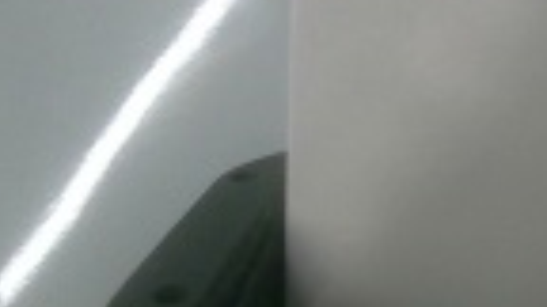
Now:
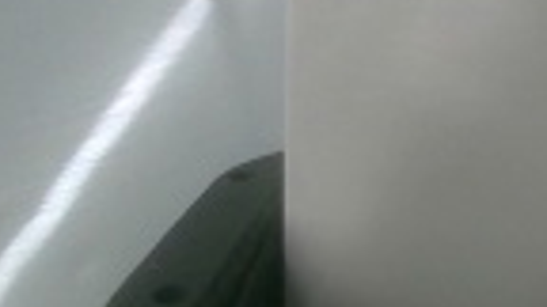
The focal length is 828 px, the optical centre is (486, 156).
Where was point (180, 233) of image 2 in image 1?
on the gripper
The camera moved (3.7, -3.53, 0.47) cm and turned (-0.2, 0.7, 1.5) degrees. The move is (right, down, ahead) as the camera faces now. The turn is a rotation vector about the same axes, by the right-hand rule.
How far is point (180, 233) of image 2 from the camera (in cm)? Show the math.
Match in image 1: it moves with the camera, so can't triangulate
Depth by eye ~ 8.0 cm
